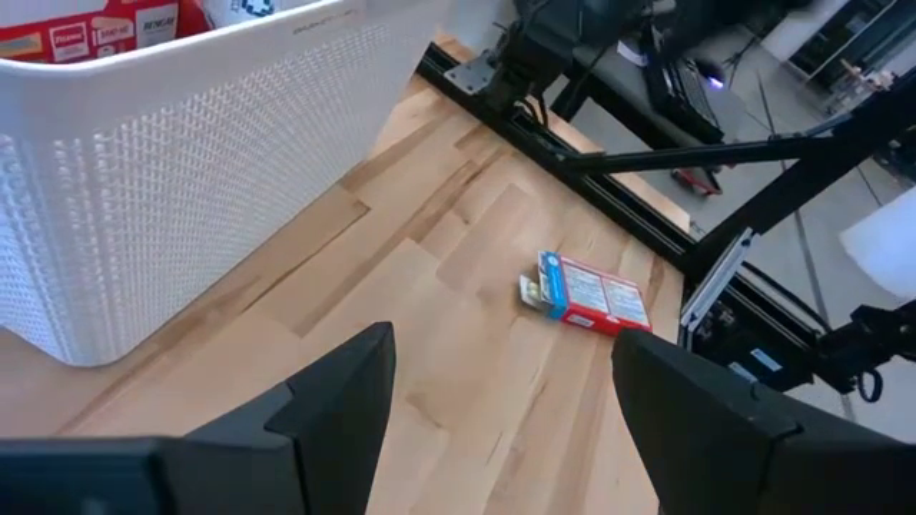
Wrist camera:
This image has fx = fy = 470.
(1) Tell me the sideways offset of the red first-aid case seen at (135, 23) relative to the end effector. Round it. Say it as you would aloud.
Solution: left twenty-seven centimetres
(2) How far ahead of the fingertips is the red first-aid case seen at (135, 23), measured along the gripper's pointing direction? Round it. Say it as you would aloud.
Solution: thirty-one centimetres
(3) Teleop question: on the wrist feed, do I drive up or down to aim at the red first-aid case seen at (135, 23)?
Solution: up
